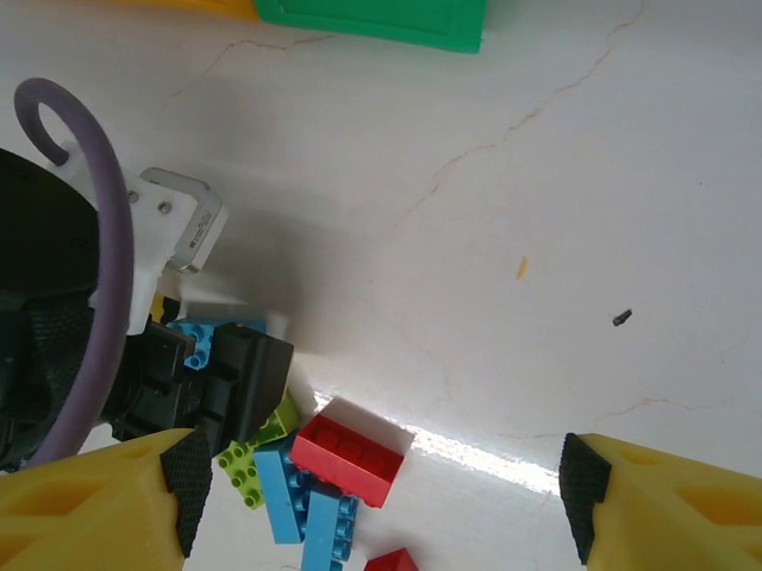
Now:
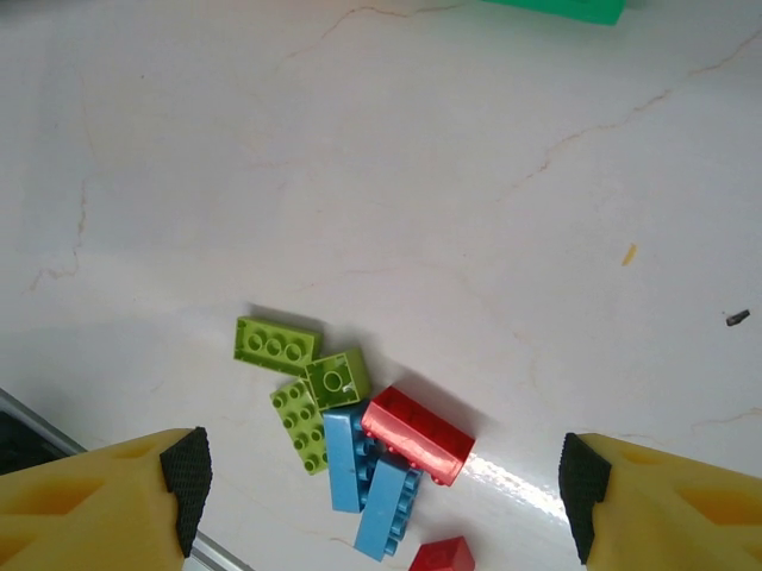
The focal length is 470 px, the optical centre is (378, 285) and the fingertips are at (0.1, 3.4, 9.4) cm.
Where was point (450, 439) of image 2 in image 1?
[377, 461]
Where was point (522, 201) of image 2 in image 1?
[417, 225]
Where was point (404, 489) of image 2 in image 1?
[340, 515]
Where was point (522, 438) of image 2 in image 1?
[447, 450]
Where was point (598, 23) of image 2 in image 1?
[461, 52]
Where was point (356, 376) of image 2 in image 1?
[281, 411]
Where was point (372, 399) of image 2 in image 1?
[298, 432]
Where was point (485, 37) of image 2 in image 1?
[362, 67]
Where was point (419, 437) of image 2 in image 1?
[347, 464]
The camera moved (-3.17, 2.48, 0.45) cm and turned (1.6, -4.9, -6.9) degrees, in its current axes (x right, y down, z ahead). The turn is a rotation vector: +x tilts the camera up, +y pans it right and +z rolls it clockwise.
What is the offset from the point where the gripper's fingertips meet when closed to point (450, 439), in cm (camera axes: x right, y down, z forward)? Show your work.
Same point in image 1: (377, 461)
Lens distortion: small
Corrected for the turn = (377, 461) rotated by (-1.6, 4.9, 6.9) degrees = (395, 477)
Disparity in x = 395 - 450 = -55 px
Pixels from centre = 395 - 378 = 17 px
Depth = (focal length · move right - pixels from centre · move ahead) / disparity = (470 · (-3.17) - 17 · 0.45) / (-55) = (-1489.9 - 7.65) / (-55) = -1497.55 / (-55) = 27.2 cm
Right of the camera = (x - centre x) · depth / focal length = (450 - 378) · 27.2 / 470 = 4.2 cm
Down from the camera = (y - centre y) · depth / focal length = (439 - 285) · 27.2 / 470 = 8.9 cm
From the fingertips = (right, down, depth) - fingertips = (4.2, 8.9, 27.2) - (0.1, 3.4, 9.4) = (4.1, 5.5, 17.8) cm
Between the fingers? no
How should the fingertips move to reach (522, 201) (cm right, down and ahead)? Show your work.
Same point in image 1: (417, 225)
Lens distortion: small
Corrected for the turn = (417, 225) rotated by (-1.6, 4.9, 6.9) degrees = (464, 245)
Disparity in x = 464 - 522 = -58 px
Pixels from centre = 464 - 378 = 86 px
Depth = (focal length · move right - pixels from centre · move ahead) / disparity = (470 · (-3.17) - 86 · 0.45) / (-58) = (-1489.9 - 38.7) / (-58) = -1528.6 / (-58) = 26.4 cm
Right of the camera = (x - centre x) · depth / focal length = (522 - 378) · 26.4 / 470 = 8.1 cm
Down from the camera = (y - centre y) · depth / focal length = (201 - 285) · 26.4 / 470 = -4.7 cm
From the fingertips = (right, down, depth) - fingertips = (8.1, -4.7, 26.4) - (0.1, 3.4, 9.4) = (8.0, -8.1, 17.0) cm
Between the fingers? no
